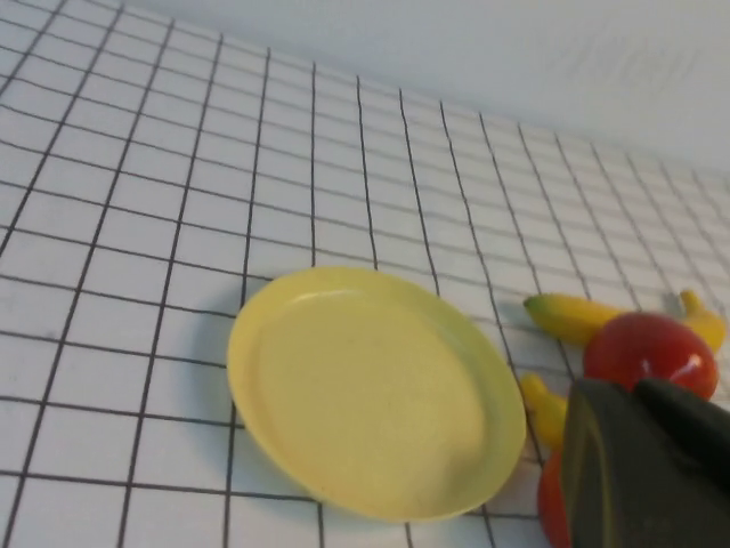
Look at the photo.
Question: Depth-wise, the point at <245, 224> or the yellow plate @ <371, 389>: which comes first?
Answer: Closer: the yellow plate @ <371, 389>

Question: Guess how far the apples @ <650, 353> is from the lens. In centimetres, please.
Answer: Close to 42.6 centimetres.

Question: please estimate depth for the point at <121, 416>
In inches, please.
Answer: The camera is 14.0 inches from the point at <121, 416>.

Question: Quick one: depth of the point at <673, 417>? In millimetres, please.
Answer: Approximately 96 millimetres.

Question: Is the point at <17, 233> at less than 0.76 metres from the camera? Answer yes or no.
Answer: Yes.

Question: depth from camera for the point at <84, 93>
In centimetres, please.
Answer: About 53.8 centimetres from the camera.

